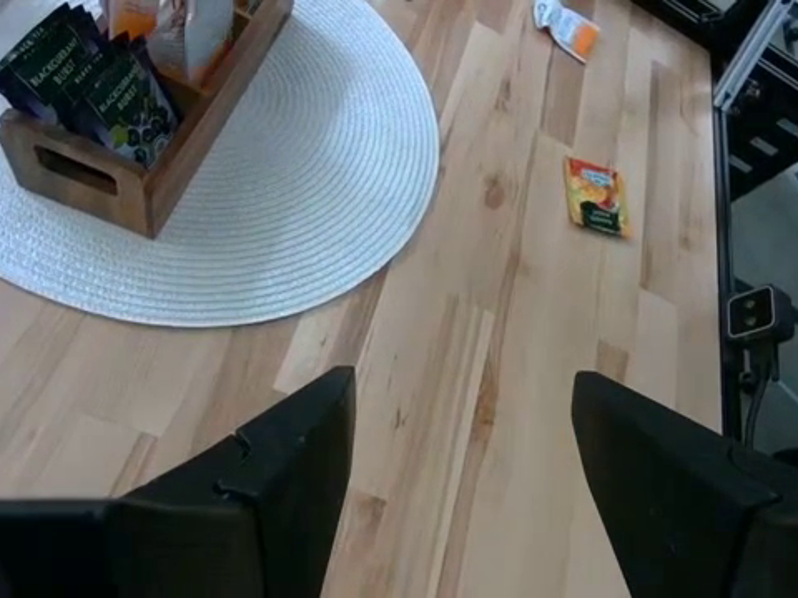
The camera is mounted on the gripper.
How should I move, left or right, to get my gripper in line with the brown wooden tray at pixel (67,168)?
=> left
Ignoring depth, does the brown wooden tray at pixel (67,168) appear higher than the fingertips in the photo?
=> yes
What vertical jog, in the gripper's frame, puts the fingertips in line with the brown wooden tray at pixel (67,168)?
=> up by 0.026 meters
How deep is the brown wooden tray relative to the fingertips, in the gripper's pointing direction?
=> about 0.195 meters
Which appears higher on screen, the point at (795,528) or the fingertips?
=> the fingertips
